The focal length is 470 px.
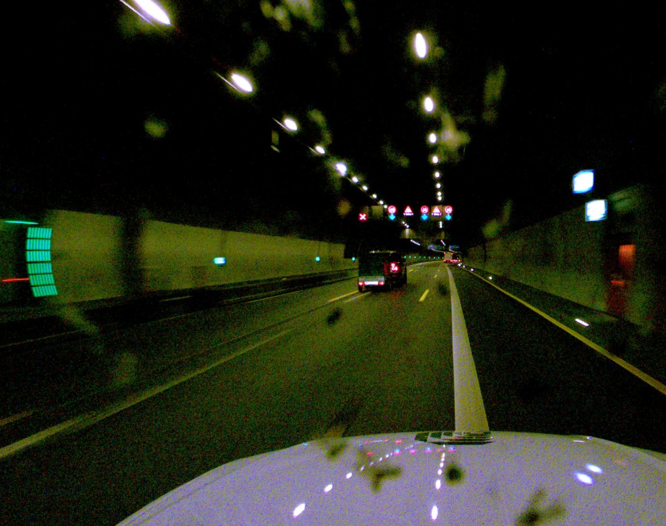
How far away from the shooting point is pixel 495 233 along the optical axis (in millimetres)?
36277

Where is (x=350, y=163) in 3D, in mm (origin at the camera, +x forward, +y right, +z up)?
(32067, 1347, 6655)

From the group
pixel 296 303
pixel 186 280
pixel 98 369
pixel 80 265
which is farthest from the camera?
pixel 186 280

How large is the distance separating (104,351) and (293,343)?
3106mm

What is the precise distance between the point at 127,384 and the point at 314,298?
11.7 m

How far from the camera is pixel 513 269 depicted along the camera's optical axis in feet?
92.6

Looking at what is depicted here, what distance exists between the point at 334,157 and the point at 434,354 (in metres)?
24.2

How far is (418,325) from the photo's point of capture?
10001mm

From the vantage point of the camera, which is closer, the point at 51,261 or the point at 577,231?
the point at 577,231

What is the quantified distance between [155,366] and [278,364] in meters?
1.82

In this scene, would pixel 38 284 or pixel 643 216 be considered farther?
pixel 38 284

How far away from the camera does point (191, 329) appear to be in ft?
37.1

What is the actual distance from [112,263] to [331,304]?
30.3ft

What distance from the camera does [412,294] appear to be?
18.6 m

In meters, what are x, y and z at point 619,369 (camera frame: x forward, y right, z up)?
(5.36, 3.65, -1.37)

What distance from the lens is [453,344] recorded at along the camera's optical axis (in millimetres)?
7669

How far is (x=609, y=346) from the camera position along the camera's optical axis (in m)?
6.69

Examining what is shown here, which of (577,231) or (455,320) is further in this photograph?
(577,231)

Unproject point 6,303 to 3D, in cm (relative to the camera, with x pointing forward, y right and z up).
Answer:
(1660, -928, -118)

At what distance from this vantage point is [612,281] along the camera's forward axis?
10.7m

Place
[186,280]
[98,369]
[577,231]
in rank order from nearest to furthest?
[98,369] < [577,231] < [186,280]

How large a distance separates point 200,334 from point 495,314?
6.76m

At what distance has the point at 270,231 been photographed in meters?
34.4
